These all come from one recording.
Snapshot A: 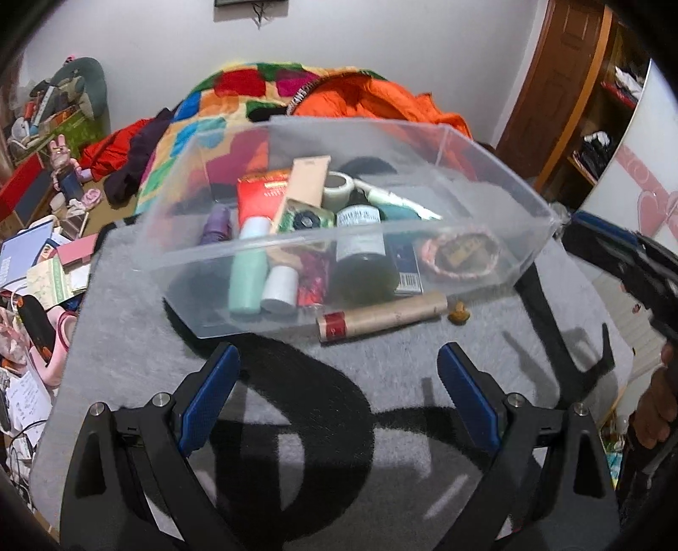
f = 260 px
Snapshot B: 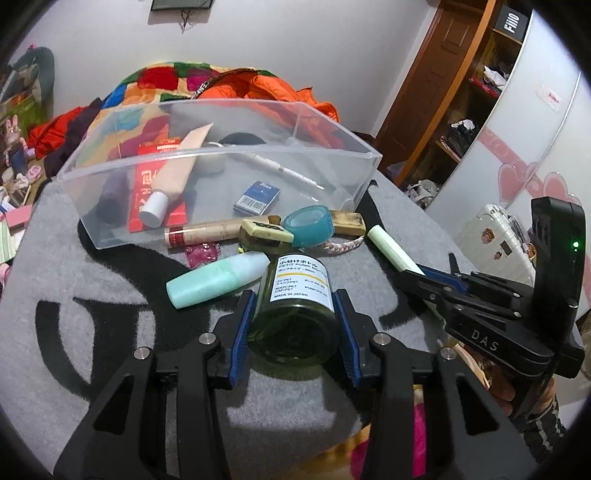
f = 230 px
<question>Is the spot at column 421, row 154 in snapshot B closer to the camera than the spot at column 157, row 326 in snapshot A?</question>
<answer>no</answer>
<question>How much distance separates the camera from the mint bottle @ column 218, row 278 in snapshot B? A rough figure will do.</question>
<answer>0.13 m</answer>
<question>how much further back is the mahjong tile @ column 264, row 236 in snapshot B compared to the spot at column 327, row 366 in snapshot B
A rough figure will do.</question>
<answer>0.03 m</answer>
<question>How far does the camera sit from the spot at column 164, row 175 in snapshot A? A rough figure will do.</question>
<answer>0.39 m</answer>
